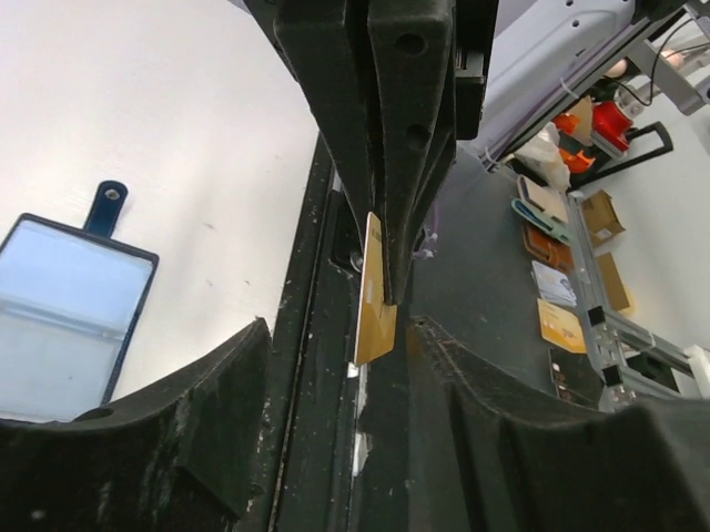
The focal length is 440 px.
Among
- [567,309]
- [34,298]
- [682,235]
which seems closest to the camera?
[34,298]

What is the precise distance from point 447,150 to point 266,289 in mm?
275

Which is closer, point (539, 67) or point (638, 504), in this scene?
point (638, 504)

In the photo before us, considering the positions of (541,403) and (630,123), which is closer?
(541,403)

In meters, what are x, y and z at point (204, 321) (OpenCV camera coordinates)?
(-0.133, 0.044, 0.375)

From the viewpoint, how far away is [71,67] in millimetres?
426

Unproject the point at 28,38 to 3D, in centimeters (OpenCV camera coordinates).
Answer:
(-31.9, -22.6, 41.6)

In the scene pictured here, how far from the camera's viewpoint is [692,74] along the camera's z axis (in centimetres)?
66.7

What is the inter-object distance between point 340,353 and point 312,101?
0.329 m

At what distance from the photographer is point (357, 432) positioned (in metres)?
0.403

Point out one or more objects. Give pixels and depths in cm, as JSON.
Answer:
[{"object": "navy card holder", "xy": [69, 321], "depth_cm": 31.0}]

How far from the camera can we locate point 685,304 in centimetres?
211.2

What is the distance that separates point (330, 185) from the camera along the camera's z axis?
551 mm

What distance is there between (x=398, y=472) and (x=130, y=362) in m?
0.255

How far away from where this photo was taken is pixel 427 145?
14.5 cm

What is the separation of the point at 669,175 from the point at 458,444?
3.048 m

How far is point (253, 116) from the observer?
21.04 inches

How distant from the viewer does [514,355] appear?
58.7 cm
